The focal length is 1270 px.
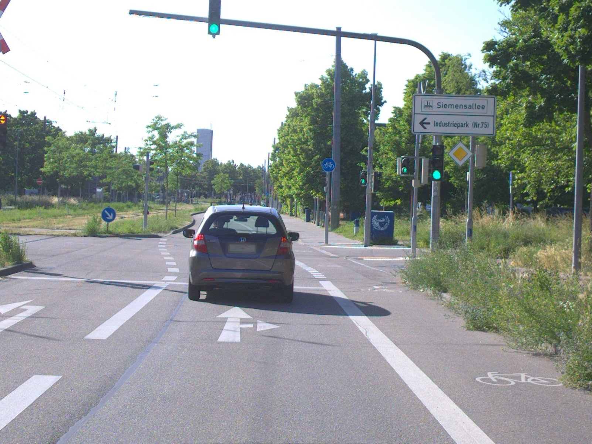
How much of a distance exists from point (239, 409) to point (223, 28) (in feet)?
63.5

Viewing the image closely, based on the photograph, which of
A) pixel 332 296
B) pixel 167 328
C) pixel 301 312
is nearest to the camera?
pixel 167 328

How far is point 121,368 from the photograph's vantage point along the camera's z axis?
11713mm

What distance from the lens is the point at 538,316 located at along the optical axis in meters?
14.1

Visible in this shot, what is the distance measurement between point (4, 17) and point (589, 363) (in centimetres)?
1937

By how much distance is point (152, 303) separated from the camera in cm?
1920

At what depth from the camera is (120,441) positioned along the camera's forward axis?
8.19 m

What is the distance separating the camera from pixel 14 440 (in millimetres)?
8121

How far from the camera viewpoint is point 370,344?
14447 mm

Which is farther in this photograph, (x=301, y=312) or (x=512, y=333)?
(x=301, y=312)

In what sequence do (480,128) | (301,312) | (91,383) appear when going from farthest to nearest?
(480,128), (301,312), (91,383)

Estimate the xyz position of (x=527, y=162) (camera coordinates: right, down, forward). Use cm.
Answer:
(1129, -287, 6198)

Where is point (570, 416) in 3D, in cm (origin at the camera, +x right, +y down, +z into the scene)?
(207, 145, 957)

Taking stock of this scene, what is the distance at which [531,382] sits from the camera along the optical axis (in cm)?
1145

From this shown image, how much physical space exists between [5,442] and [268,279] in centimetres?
1099

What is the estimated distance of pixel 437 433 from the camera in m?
8.73

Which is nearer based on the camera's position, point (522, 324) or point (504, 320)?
point (522, 324)

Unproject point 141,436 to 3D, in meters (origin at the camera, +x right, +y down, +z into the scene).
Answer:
(-1.03, 1.42, 8.43)

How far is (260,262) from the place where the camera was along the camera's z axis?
61.8ft

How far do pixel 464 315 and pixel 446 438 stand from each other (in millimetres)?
10290

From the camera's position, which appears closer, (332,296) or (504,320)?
(504,320)

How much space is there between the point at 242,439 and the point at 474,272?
1205cm

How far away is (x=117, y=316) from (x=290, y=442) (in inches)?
353
